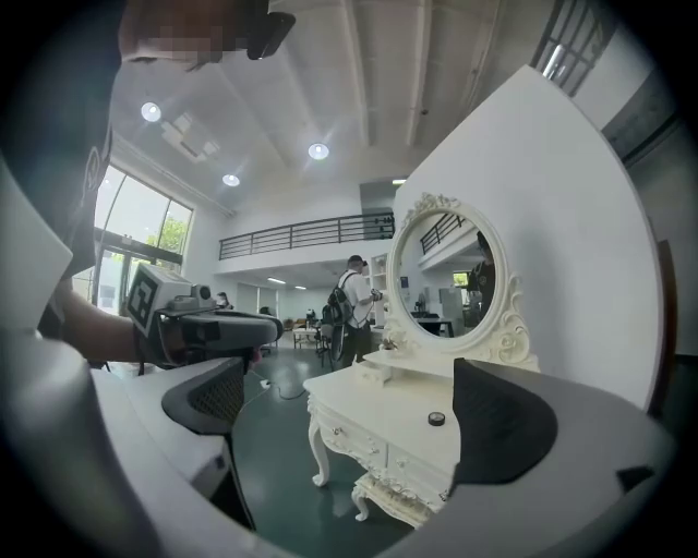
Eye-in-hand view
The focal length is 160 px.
### Is the gap between the camera and the spot at pixel [216, 404] smaller than 0.1 ft?
No

### distance from camera to the spot at pixel [345, 238]? Roughly is fine.
Around 12 ft

### Point to a railing.
[305, 235]

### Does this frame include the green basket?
No

